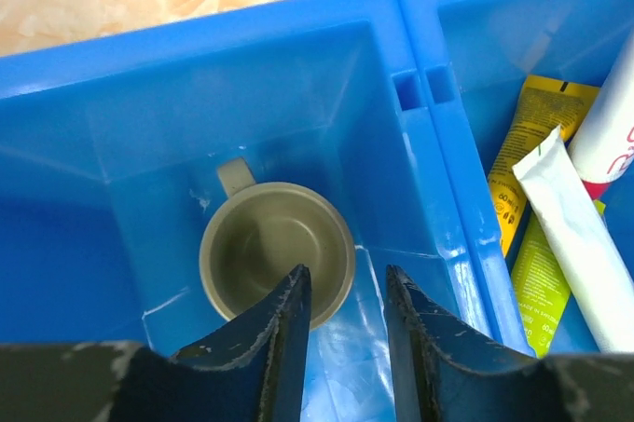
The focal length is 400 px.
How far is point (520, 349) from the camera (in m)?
0.125
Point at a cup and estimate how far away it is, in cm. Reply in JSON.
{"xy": [276, 228], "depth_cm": 20.2}
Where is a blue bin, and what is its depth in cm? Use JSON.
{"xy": [485, 42], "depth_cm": 17.0}
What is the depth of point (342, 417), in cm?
22.8
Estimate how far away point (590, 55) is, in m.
0.220
